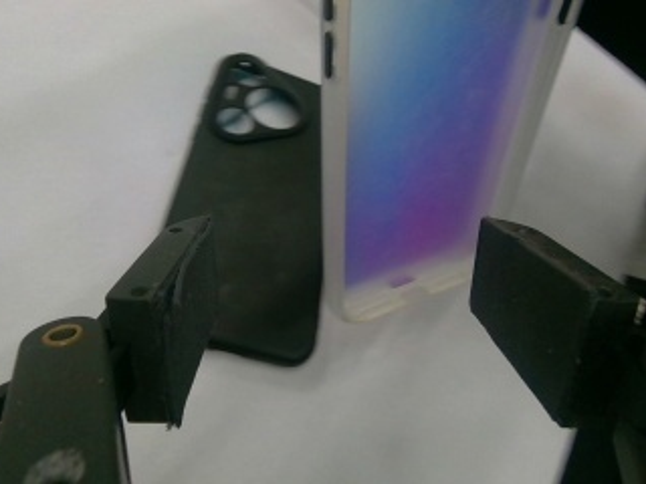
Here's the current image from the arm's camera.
How far into the scene is the black case at column 261, row 222, counting from the camera?
[1] 0.138 metres [2] 0.207 metres
[2] 0.207 metres
How far into the scene is the spot at pixel column 33, row 222, counting from the camera?
[1] 0.178 metres [2] 0.102 metres [3] 0.539 metres [4] 0.310 metres
[1] 0.178 metres
How far into the scene is the spot at pixel column 73, row 299, counting from the camera?
[1] 0.093 metres [2] 0.172 metres
[2] 0.172 metres
How far into the scene is the spot at pixel column 247, row 234, counting from the camera?
[1] 0.391 metres [2] 0.201 metres
[2] 0.201 metres
How far into the scene is the spot at pixel column 332, row 323, counting from the camera?
[1] 0.362 metres [2] 0.122 metres [3] 0.210 metres
[3] 0.210 metres
How far into the scene is the spot at pixel column 160, row 168, counting from the camera?
[1] 0.211 metres [2] 0.344 metres
[1] 0.211 metres
Relative to the camera, is the spot at pixel column 275, row 226 nearer than the spot at pixel column 265, row 73?
[1] No [2] Yes
[2] Yes
Please compute the straight-line distance between the black case at column 261, row 222 and the spot at pixel column 160, row 168.
[1] 0.013 metres [2] 0.057 metres [3] 0.120 metres [4] 0.027 metres
[2] 0.057 metres
